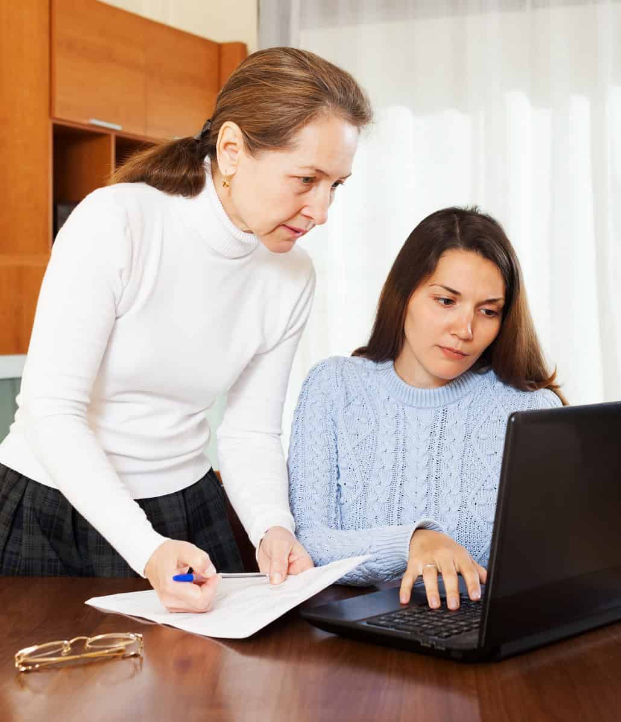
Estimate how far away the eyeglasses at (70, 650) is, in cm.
90.6
